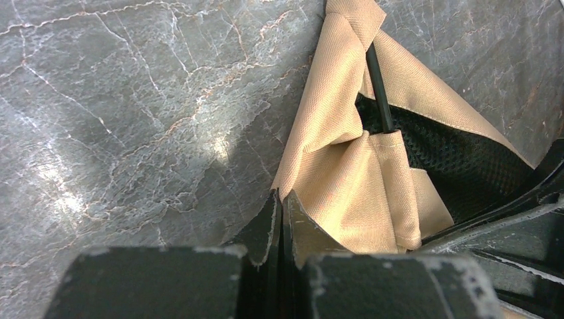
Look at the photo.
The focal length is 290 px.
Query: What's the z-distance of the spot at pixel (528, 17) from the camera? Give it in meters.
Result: ~0.275 m
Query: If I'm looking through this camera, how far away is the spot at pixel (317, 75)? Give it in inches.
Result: ~5.9 in
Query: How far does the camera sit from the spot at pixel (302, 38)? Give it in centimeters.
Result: ~15.5 cm
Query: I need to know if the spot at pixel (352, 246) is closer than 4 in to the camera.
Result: No
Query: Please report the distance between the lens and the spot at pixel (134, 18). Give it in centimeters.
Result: ~11.5 cm
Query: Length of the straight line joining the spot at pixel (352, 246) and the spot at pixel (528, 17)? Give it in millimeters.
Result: ~291 mm
